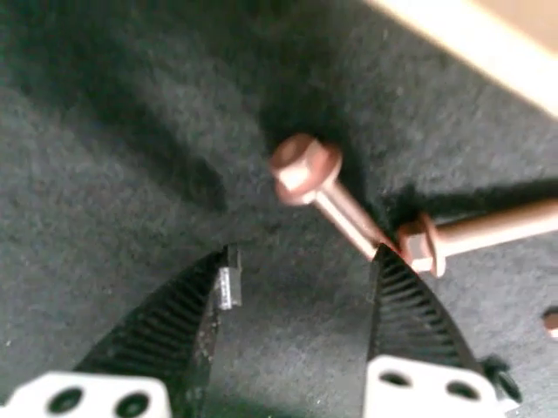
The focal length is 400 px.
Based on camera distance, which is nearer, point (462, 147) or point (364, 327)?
point (462, 147)

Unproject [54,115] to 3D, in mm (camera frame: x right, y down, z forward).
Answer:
(-60, -25, 110)

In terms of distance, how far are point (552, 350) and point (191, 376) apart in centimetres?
12.7

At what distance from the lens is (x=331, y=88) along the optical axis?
9.4cm

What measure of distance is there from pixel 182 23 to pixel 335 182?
5.5cm

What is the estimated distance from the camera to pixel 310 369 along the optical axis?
0.16m

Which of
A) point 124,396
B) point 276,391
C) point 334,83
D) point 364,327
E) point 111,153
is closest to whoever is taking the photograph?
point 124,396

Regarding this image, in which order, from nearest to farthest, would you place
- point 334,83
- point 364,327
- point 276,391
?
1. point 334,83
2. point 364,327
3. point 276,391

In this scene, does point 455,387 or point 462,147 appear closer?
point 455,387

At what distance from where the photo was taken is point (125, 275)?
0.478 ft

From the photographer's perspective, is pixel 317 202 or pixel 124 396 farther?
pixel 317 202

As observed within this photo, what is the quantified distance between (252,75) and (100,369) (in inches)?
2.85

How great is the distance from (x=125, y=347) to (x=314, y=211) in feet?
0.20

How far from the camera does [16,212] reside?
13.4 cm

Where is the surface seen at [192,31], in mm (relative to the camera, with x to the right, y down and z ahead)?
(-18, -40, 92)

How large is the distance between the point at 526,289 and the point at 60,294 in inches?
6.58

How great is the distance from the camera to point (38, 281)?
0.511ft

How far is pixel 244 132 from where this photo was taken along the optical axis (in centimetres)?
10.5

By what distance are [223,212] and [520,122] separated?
0.08m

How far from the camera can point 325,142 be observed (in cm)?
10.3

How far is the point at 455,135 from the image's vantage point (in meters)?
0.10

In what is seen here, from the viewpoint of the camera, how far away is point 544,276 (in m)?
0.12

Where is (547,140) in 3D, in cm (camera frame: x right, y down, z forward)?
(6.5, -1.5, 9.3)
